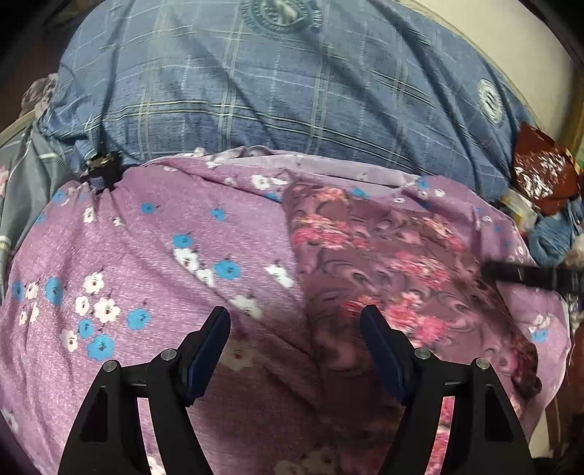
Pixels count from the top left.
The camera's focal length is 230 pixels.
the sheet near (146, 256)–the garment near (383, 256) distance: 7.9 inches.
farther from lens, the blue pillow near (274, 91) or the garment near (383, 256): The blue pillow.
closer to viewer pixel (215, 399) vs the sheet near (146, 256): Pixel (215, 399).
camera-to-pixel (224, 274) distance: 6.7 inches.
